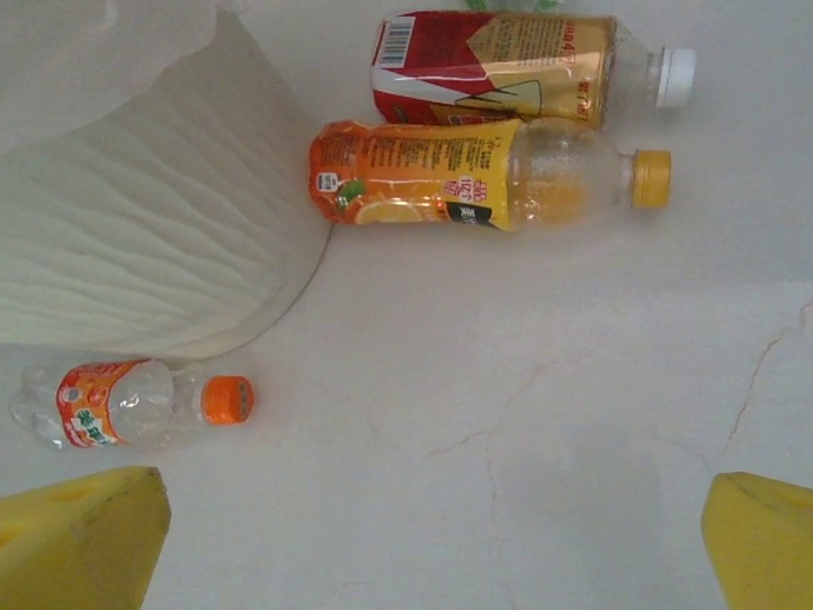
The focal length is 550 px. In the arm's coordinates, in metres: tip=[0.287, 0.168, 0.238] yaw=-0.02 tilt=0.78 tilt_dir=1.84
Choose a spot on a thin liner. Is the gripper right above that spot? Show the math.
Thin liner: at (112, 25)
Spot straight below the gripper: (543, 469)
Offset right in the picture ≈ -0.091 m
Offset up in the picture ≈ 0.120 m
Picture right, in the arm's axes = (cos(yaw), sin(yaw)) = (cos(-0.02), sin(-0.02)) = (1.000, -0.020)
Picture up, in the arm's axes = (-sin(yaw), cos(yaw)) = (0.020, 1.000)
Move = offset right × picture right + offset up × picture up = -0.091 × (1.000, -0.020) + 0.120 × (0.020, 1.000) = (-0.089, 0.122) m
Target = tip + move = (0.287, 0.168) + (-0.089, 0.122) = (0.198, 0.290) m
Distance to move = √((-0.089)² + 0.122²) = 0.151 m
Lined up (within 0.02 m)? 0.151 ≥ 0.02, so no
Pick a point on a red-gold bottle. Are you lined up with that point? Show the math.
Red-gold bottle: at (499, 69)
Spot straight below the gripper: (543, 469)
Offset right in the picture ≈ -0.007 m
Offset up in the picture ≈ 0.212 m
Picture right, in the arm's axes = (cos(yaw), sin(yaw)) = (cos(-0.02), sin(-0.02)) = (1.000, -0.020)
Picture up, in the arm's axes = (-sin(yaw), cos(yaw)) = (0.020, 1.000)
Move = offset right × picture right + offset up × picture up = -0.007 × (1.000, -0.020) + 0.212 × (0.020, 1.000) = (-0.003, 0.212) m
Target = tip + move = (0.287, 0.168) + (-0.003, 0.212) = (0.284, 0.380) m
Distance to move = √((-0.003)² + 0.212²) = 0.212 m
Lined up (within 0.02 m)? 0.212 ≥ 0.02, so no
